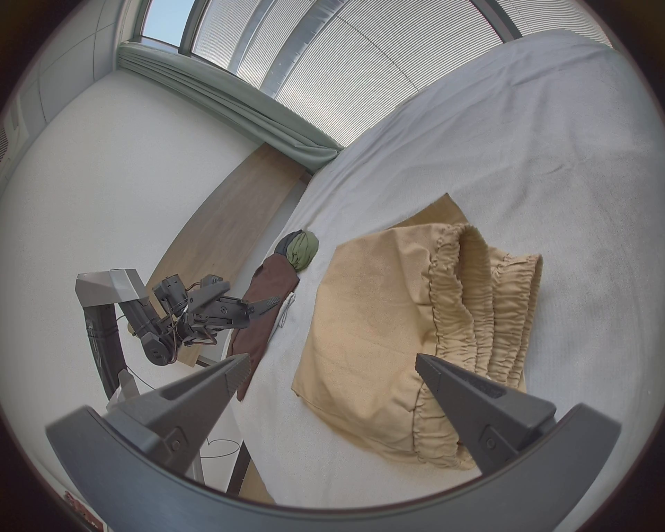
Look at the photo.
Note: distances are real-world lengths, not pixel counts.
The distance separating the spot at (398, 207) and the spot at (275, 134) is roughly 1.23 meters.
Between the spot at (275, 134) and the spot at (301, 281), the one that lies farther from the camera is the spot at (275, 134).
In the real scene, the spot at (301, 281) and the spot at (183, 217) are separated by 0.89 meters, point to point.
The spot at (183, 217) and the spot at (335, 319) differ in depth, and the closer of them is the spot at (335, 319).
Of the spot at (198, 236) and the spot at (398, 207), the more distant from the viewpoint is the spot at (198, 236).
